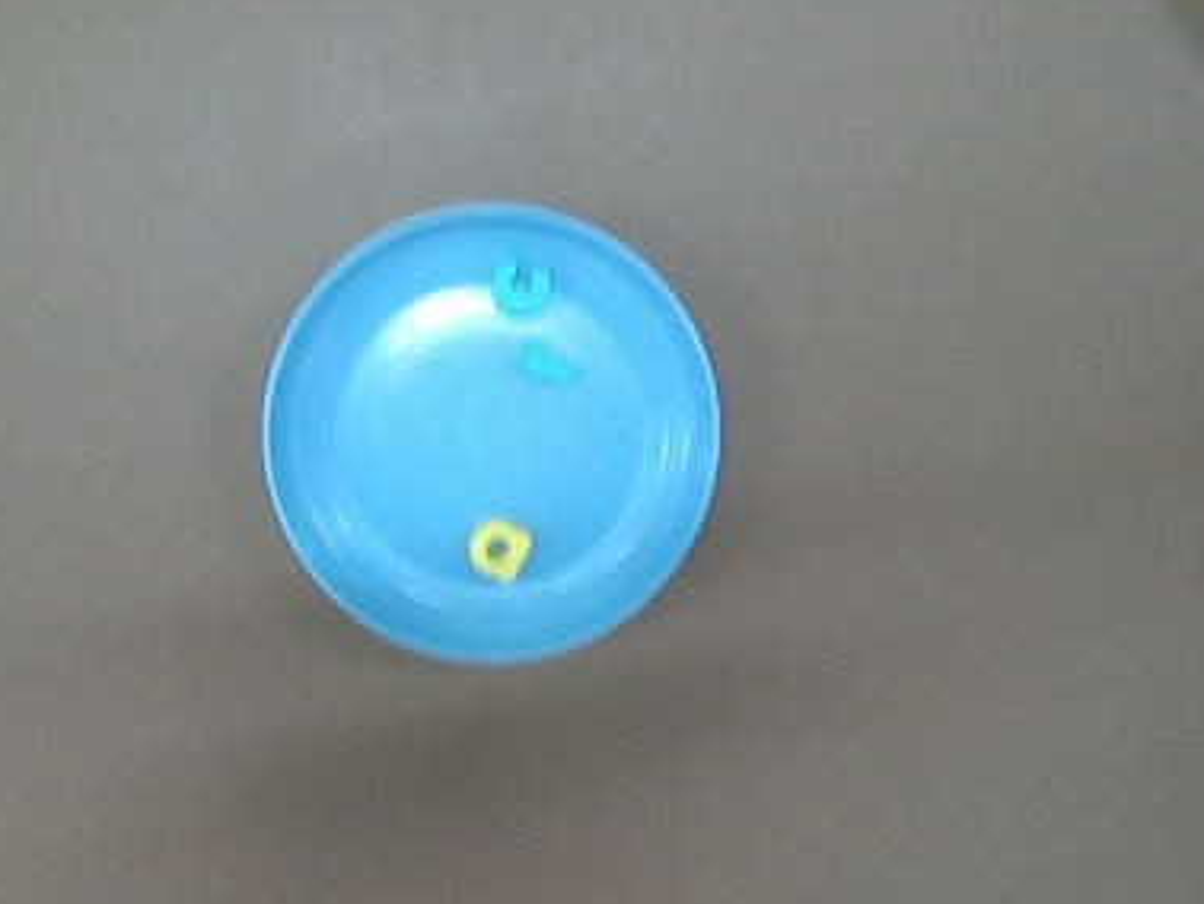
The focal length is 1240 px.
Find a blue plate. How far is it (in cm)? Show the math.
Position in the image: (492, 421)
Endpoints: (492, 205), (492, 663)
Apparent span = 663 - 205 = 458 px
True span: about 20.0 cm
Distance from the camera = focal length * true span / apparent span = 1240 * 20.0 / 458 = 54.1 cm
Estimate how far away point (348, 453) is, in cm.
55.7
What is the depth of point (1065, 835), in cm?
59.9
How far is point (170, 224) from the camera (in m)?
0.54
